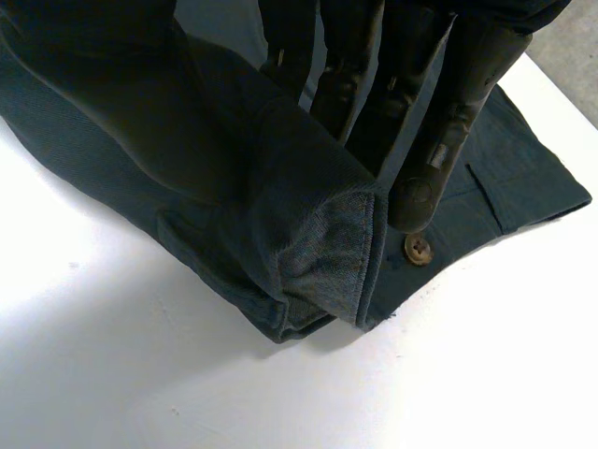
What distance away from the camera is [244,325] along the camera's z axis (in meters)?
0.155

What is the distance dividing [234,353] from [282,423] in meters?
0.033

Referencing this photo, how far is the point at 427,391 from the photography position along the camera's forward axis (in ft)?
0.568

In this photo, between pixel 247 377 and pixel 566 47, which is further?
pixel 566 47

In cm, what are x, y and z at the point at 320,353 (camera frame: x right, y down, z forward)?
(1.1, 5.8, 16.1)

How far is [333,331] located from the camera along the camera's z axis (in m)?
0.169

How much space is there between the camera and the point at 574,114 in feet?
1.849

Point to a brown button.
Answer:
[418,249]

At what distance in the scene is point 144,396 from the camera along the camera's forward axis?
13.0 centimetres

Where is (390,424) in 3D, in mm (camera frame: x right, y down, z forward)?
(41, 88, 158)

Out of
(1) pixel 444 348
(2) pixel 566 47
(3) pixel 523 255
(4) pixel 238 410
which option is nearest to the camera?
(4) pixel 238 410

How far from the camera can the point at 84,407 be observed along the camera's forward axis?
12.3cm

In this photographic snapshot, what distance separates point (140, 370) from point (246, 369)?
0.129 feet

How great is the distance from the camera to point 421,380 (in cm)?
17.5

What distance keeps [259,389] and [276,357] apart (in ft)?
0.046

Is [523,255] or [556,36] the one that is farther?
[556,36]

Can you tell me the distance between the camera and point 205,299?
6.08 inches

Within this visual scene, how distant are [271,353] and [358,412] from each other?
45 mm
